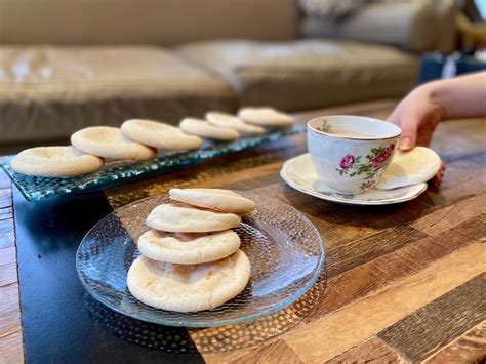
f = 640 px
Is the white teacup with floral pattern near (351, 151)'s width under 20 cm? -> Yes
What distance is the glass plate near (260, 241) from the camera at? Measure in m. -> ~0.57 m
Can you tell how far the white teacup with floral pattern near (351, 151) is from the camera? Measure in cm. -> ~62 cm
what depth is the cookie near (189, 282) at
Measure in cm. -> ~51 cm
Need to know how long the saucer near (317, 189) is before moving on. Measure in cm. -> ~15 cm
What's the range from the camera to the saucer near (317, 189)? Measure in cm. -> ~67 cm
